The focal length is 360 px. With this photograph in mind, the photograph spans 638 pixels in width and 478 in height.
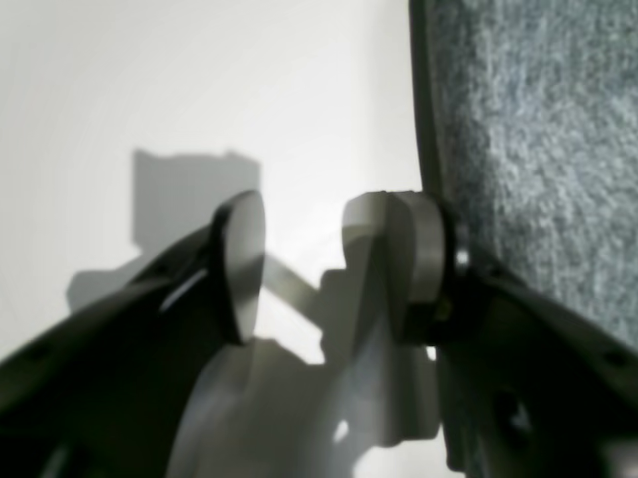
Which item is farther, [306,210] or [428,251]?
[306,210]

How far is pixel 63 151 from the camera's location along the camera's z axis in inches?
4.77

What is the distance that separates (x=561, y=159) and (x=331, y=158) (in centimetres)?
8.4

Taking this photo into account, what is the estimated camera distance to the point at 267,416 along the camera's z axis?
12.1 centimetres

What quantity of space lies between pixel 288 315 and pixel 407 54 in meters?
0.102

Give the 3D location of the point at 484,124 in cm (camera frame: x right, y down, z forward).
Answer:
(5.7, -4.0, 12.3)

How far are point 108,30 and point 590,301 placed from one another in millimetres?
191

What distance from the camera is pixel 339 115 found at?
0.127m

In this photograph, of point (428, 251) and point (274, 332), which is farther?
point (274, 332)

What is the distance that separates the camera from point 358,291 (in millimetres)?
124

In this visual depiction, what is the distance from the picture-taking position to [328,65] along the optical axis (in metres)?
0.126

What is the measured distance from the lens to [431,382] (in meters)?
0.124

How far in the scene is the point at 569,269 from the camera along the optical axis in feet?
0.403

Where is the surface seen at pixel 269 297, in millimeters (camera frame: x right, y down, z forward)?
(-17, 20, 123)

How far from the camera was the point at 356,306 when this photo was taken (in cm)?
12.4

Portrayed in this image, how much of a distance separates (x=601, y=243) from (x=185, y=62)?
0.159 metres

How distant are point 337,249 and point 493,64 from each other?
0.085 m

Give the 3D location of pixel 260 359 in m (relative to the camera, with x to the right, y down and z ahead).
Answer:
(-0.020, 0.041, 0.122)

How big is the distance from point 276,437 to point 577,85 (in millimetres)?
166

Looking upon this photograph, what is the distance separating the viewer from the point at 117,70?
12.5 centimetres

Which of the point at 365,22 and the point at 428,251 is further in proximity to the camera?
the point at 365,22
